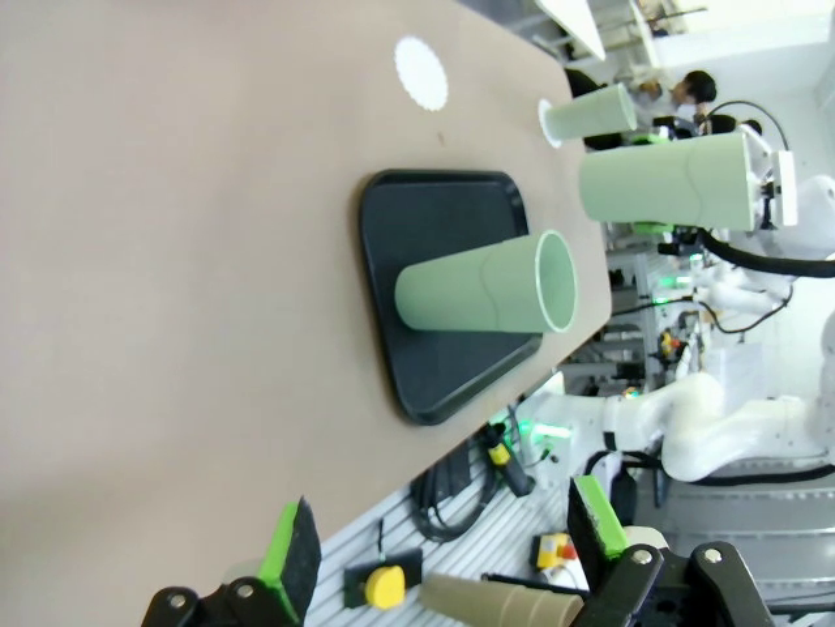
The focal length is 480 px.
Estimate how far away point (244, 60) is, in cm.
33.9
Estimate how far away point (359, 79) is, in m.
0.44
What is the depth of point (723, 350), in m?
2.08
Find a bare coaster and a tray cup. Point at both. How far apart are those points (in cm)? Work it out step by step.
Bare coaster: pixel (420, 72), depth ≈ 52.5 cm
Tray cup: pixel (489, 280), depth ≈ 38.5 cm
Difference across the image ≈ 27.4 cm
Depth difference = 52.5 − 38.5 = 14.0 cm
Distance = √(difference across the image² + depth difference²) = √(27.4² + 14.0²) = 30.8 cm
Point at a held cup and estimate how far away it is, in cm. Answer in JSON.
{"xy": [666, 183], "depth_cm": 35.2}
